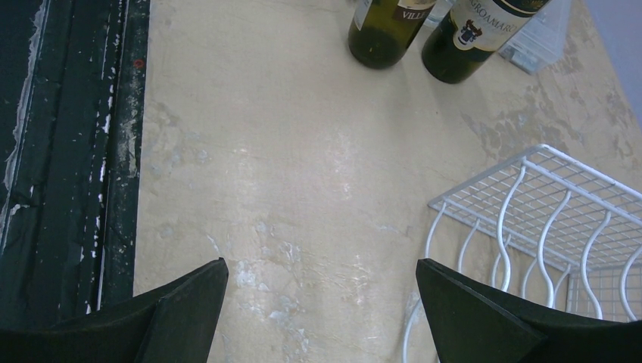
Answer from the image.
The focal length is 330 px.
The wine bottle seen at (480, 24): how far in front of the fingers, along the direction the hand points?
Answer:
That'd be 28.1 centimetres.
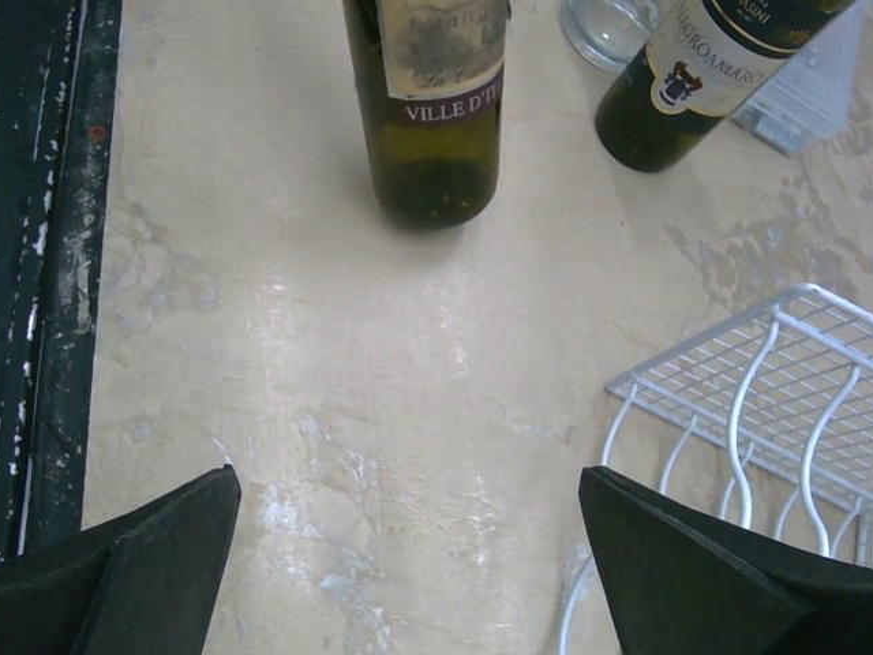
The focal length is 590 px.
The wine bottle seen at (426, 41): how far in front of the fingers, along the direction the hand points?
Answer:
That'd be 18.1 centimetres.
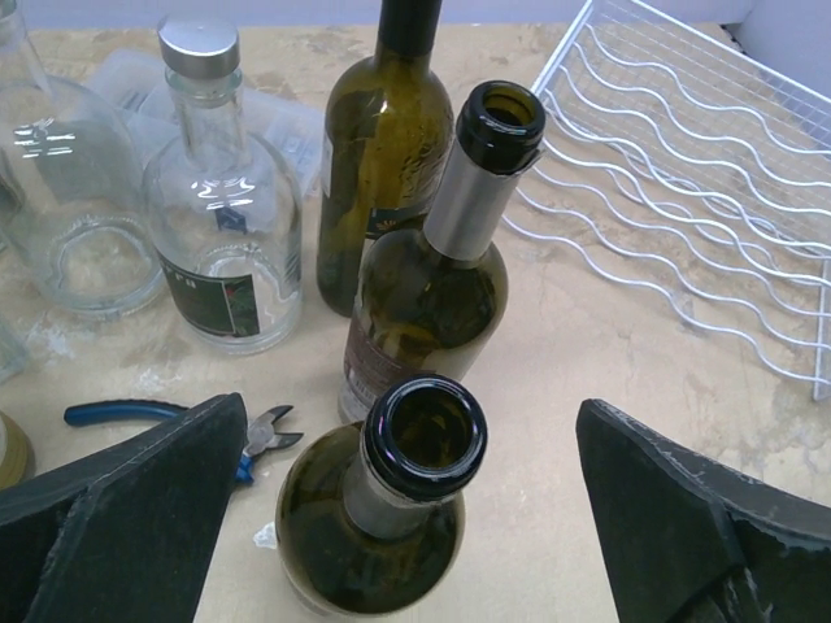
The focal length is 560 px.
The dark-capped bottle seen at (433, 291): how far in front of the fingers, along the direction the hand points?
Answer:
That'd be 9.2 centimetres.
